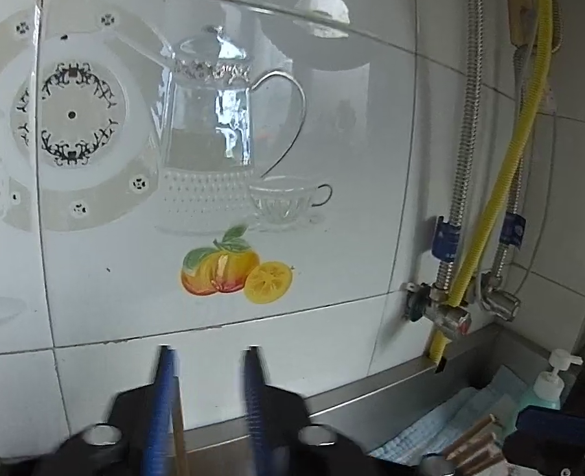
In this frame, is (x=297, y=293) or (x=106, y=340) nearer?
(x=106, y=340)

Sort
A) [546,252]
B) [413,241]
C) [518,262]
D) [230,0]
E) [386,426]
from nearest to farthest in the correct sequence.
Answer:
1. [230,0]
2. [413,241]
3. [386,426]
4. [546,252]
5. [518,262]

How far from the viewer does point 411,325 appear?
1.552ft

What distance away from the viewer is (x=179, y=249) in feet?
0.908

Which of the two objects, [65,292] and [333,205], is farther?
[333,205]

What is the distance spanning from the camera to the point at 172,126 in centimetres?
24.9

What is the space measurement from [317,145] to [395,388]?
0.303 m

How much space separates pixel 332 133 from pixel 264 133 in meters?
0.064

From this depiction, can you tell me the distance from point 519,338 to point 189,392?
21.60 inches

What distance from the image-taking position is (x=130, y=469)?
6.8cm

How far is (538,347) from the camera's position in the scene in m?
0.555

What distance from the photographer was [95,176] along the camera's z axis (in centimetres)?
22.9

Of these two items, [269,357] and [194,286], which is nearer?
[194,286]

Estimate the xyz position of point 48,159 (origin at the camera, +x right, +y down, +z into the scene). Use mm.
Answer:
(-147, -51, 209)

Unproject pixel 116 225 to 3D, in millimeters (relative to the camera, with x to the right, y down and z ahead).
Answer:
(-115, -9, 246)

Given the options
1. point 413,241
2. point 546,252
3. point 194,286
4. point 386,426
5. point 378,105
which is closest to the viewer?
point 194,286

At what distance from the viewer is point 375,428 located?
457 mm

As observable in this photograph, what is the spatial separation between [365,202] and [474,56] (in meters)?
0.187

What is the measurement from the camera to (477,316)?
573 millimetres

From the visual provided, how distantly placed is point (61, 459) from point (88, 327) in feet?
0.709

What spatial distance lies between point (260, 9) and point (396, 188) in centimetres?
21.1

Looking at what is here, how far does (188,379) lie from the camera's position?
313 millimetres

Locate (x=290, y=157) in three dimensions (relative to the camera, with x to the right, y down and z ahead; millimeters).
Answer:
(0, -63, 308)
